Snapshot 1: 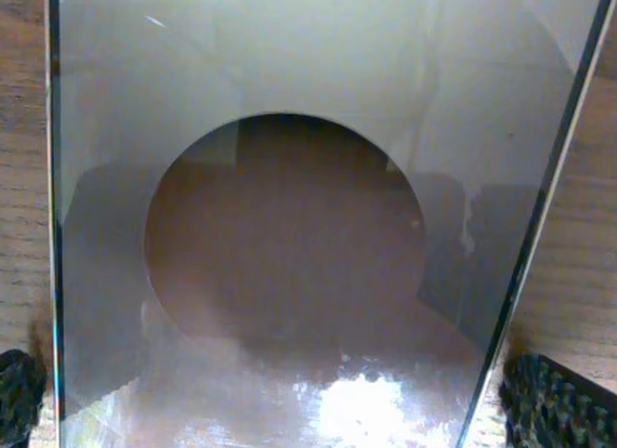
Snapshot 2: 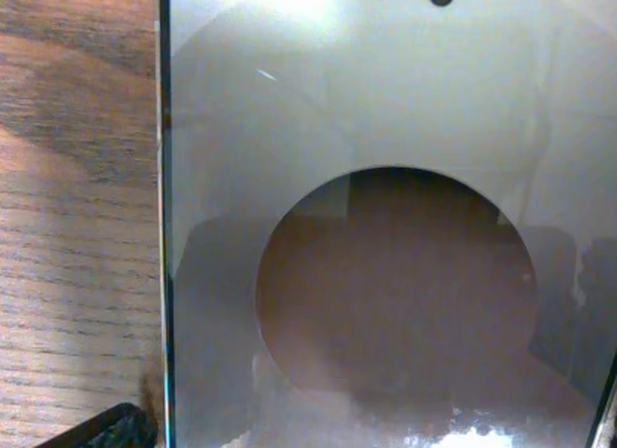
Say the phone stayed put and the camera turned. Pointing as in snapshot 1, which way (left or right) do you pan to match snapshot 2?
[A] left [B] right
[A] left
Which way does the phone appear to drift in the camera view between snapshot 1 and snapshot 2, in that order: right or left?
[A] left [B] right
[B] right
